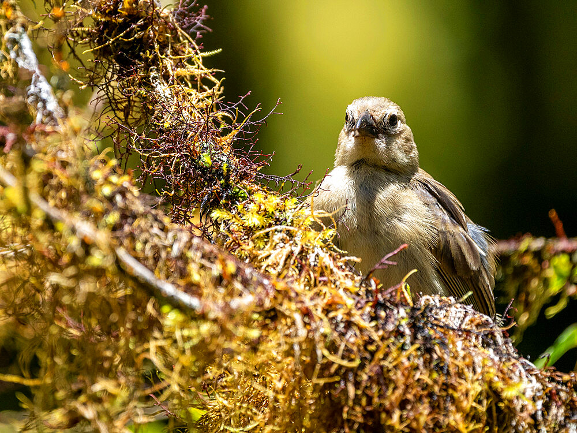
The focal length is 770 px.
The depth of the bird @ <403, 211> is two hundred eighteen millimetres.
